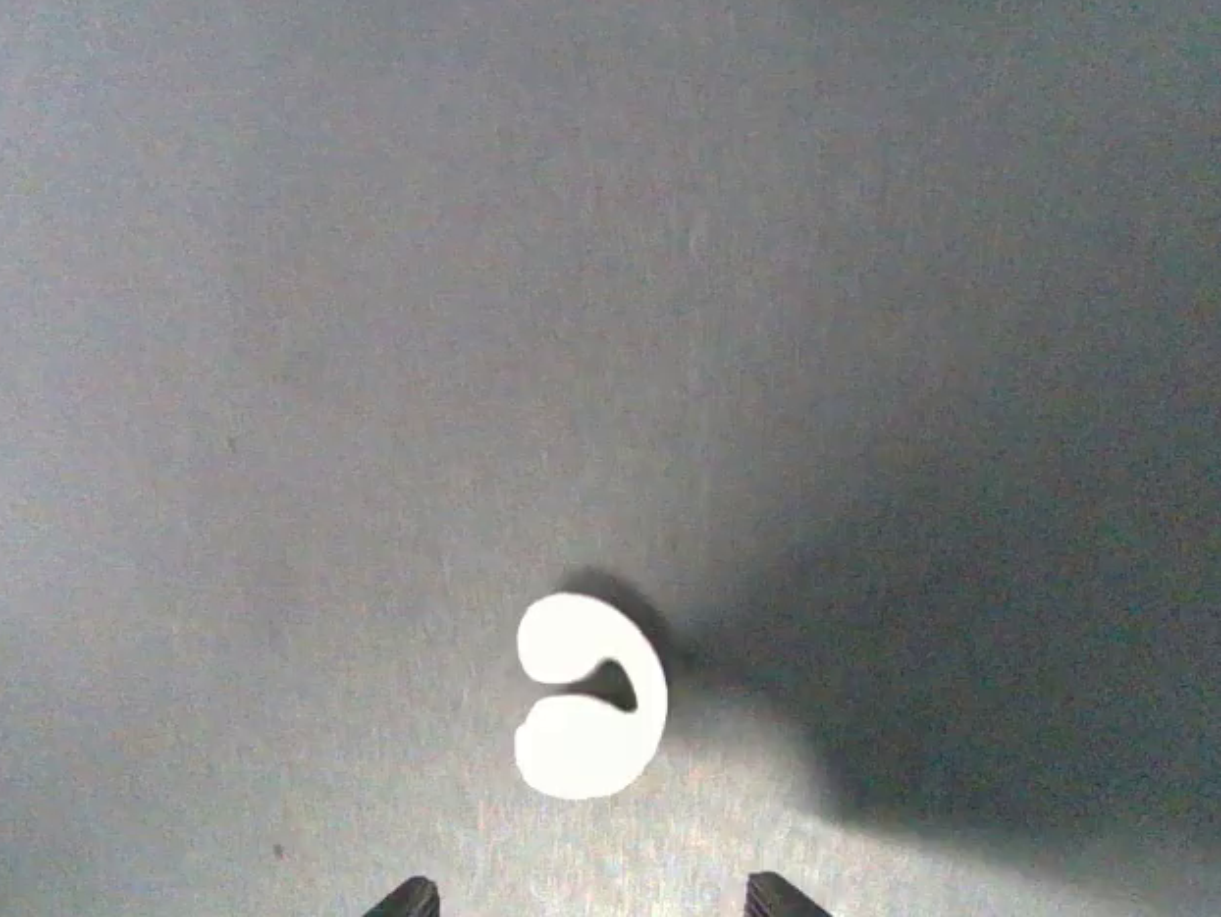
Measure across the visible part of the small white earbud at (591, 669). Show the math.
Physical size ≈ 3.2 cm
Edges: (589, 798), (593, 600)
Size in pixels = √((593 - 589)² + (798 - 600)²) = 198 px
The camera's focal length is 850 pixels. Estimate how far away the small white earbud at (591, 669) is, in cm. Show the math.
Distance from the camera = focal length × physical size / size in pixels = 850 × 3.2 / 198 = 13.7 cm
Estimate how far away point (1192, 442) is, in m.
0.103
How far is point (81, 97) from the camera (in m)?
0.199
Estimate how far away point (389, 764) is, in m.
0.156
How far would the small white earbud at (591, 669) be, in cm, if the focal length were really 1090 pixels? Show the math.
Distance from the camera = focal length × physical size / size in pixels = 1090 × 3.2 / 198 = 17.6 cm
